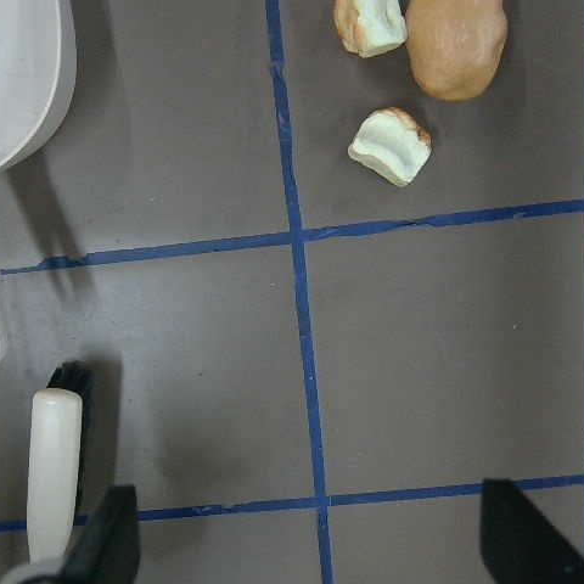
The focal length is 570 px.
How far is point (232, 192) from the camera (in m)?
0.453
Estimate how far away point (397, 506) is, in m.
0.504
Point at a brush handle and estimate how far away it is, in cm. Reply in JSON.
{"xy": [56, 419], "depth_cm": 43.7}
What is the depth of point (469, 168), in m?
0.443
